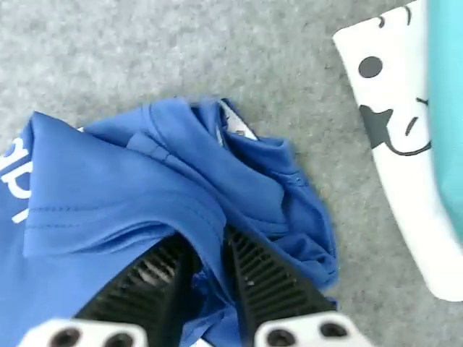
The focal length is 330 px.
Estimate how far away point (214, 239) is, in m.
0.12
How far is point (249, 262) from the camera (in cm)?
10.2
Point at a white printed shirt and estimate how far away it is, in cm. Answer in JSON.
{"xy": [398, 123], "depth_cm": 15.6}
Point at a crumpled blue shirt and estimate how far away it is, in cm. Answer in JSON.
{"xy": [131, 196], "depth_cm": 12.2}
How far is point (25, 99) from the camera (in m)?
0.16
